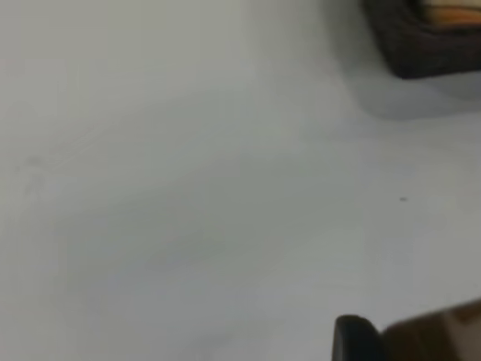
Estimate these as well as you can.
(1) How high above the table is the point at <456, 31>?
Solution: 8.9 cm
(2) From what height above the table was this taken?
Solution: 41.3 cm
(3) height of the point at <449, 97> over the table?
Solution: 0.0 cm
